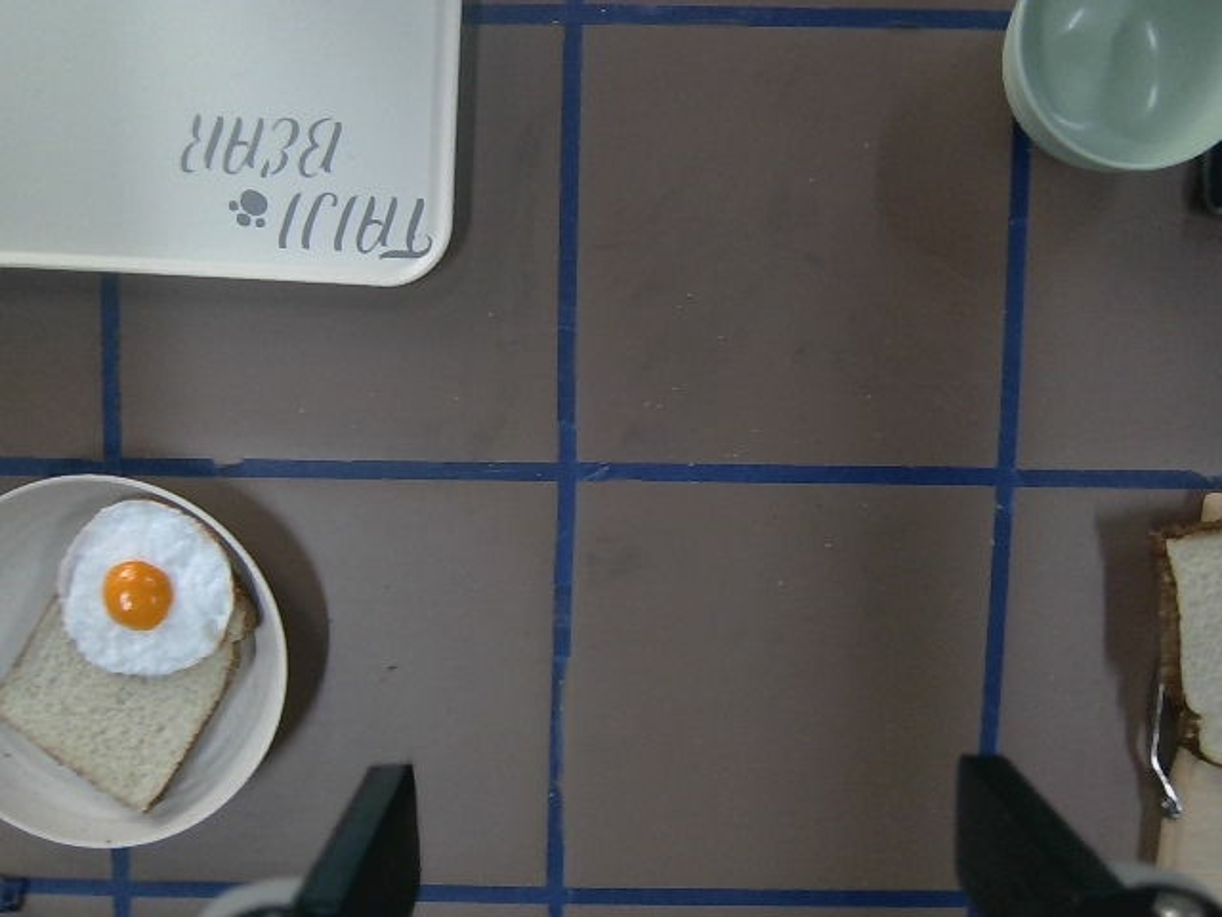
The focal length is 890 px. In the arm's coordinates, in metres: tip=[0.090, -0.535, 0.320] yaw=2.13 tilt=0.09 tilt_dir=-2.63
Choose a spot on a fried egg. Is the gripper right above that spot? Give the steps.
Fried egg: at (146, 577)
Going straight down, the gripper lands at: (637, 555)
Gap right in the image ≈ -0.250 m
Gap up in the image ≈ -0.003 m
Image right, in the arm's axes = (cos(yaw), sin(yaw)) = (cos(2.13), sin(2.13)) = (-0.531, 0.848)
Image up, in the arm's axes = (-sin(yaw), cos(yaw)) = (-0.848, -0.531)
Move = gap right × image right + gap up × image up = -0.250 × (-0.531, 0.848) + (-0.003) × (-0.848, -0.531) = (0.135, -0.210) m
Target = tip + move = (0.090, -0.535) + (0.135, -0.210) = (0.225, -0.745) m
Distance to move = √(0.135² + (-0.210)²) = 0.250 m
Lined up (within 0.02 m)? 0.250 ≥ 0.02, so no
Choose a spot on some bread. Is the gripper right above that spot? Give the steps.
Bread: at (1186, 549)
Going straight down, the gripper lands at: (637, 555)
Gap right in the image ≈ 0.280 m
Gap up in the image ≈ 0.001 m
Image right, in the arm's axes = (cos(yaw), sin(yaw)) = (cos(2.13), sin(2.13)) = (-0.531, 0.848)
Image up, in the arm's axes = (-sin(yaw), cos(yaw)) = (-0.848, -0.531)
Move = gap right × image right + gap up × image up = 0.280 × (-0.531, 0.848) + 0.001 × (-0.848, -0.531) = (-0.150, 0.237) m
Target = tip + move = (0.090, -0.535) + (-0.150, 0.237) = (-0.060, -0.298) m
Distance to move = √((-0.150)² + 0.237²) = 0.280 m
Lined up (within 0.02 m)? 0.280 ≥ 0.02, so no
